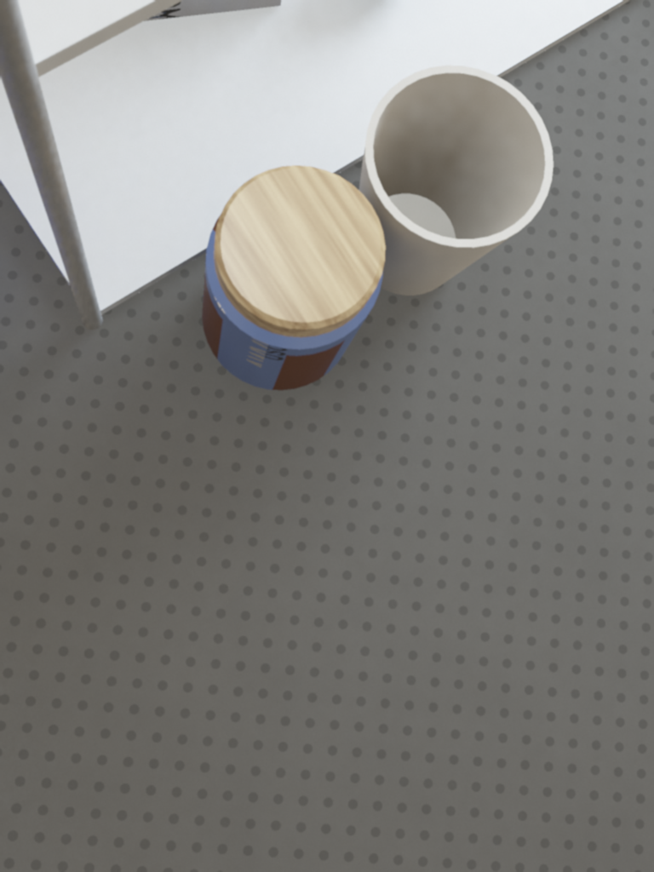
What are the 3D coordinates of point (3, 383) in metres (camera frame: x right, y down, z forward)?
(-0.137, -0.022, 0.452)

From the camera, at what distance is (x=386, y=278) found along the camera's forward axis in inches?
18.27

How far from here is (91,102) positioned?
0.47 m

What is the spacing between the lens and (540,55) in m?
0.51

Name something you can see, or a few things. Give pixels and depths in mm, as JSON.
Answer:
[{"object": "jar", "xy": [290, 276], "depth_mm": 374}]

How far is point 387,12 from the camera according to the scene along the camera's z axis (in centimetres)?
49.8

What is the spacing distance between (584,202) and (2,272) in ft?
0.88

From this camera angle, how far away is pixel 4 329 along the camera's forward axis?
1.496 feet

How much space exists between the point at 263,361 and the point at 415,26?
0.639ft

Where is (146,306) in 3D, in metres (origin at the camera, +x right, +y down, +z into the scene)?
(-0.079, -0.057, 0.466)

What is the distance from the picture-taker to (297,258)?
1.231ft

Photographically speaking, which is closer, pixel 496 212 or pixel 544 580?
pixel 496 212

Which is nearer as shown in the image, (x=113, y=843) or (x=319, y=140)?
(x=113, y=843)

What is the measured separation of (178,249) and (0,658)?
188 mm

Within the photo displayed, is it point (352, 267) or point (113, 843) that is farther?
point (113, 843)

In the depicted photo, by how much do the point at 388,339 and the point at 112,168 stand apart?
0.470 ft

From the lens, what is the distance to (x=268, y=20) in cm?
48.9

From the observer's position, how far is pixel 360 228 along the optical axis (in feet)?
1.25
